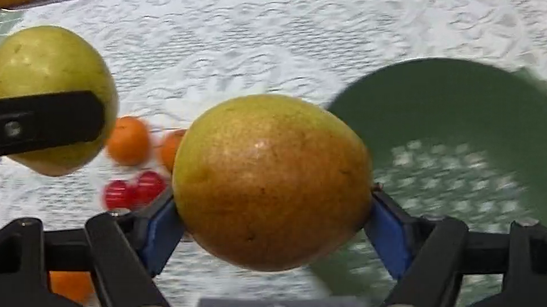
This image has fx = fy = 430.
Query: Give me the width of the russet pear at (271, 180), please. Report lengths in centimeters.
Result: about 6.1 cm
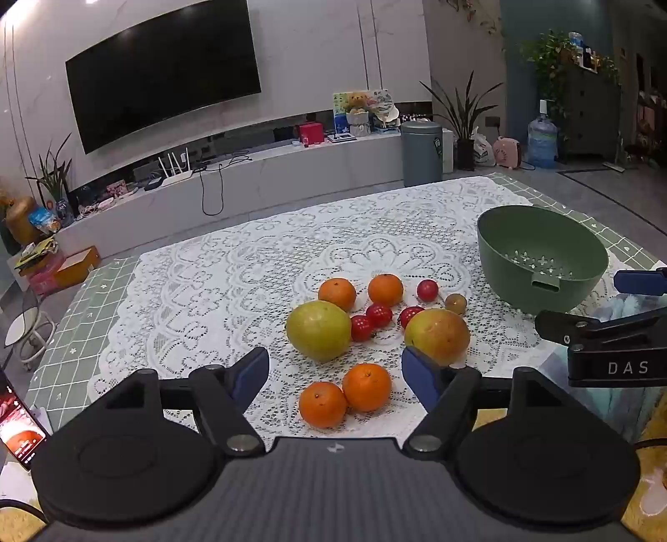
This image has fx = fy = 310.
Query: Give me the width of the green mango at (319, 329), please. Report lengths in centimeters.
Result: about 7.2 cm
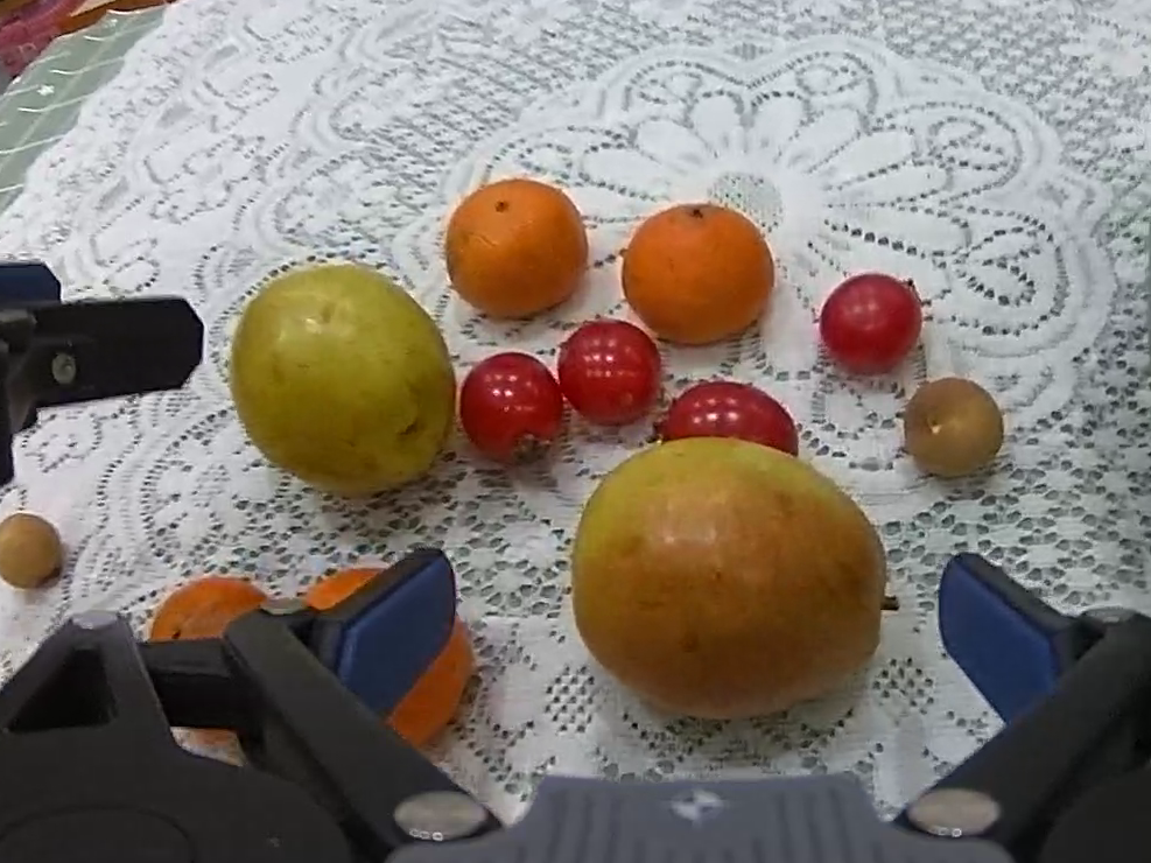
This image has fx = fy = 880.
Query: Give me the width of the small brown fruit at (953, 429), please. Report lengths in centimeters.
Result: about 2.7 cm
